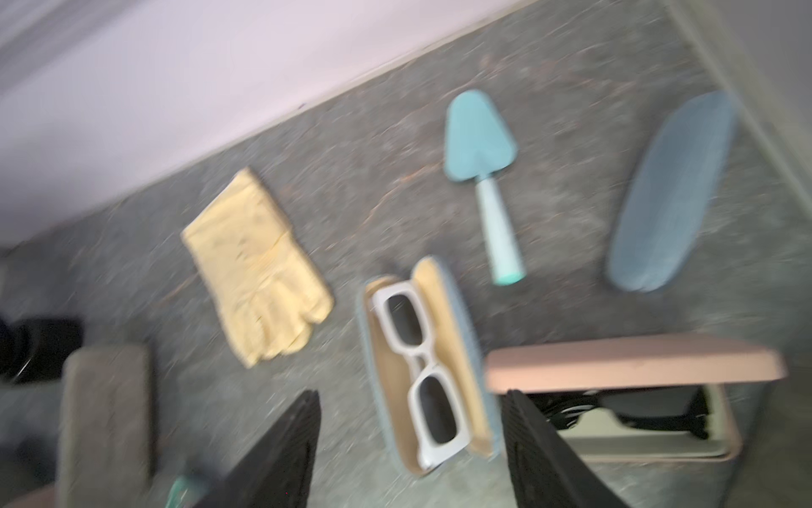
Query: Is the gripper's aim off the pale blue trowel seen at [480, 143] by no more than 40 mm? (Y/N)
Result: N
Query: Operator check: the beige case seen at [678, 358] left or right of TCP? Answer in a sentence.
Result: To bring the tool in line with the beige case seen at [678, 358], nudge it right.
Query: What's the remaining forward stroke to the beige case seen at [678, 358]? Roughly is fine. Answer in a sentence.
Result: The approach-axis offset between the TCP and the beige case seen at [678, 358] is 60 mm.
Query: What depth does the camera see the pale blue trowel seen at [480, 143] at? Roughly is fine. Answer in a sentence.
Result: The distance between the lens and the pale blue trowel seen at [480, 143] is 310 mm.
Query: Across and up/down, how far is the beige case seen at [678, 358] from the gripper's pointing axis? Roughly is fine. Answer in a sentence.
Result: The alignment correction needed for the beige case seen at [678, 358] in gripper coordinates is 157 mm right and 41 mm down.
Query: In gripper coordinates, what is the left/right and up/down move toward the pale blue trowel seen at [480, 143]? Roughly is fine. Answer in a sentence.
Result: To center the pale blue trowel seen at [480, 143] on the tool axis, the gripper moves 77 mm right and 44 mm up.
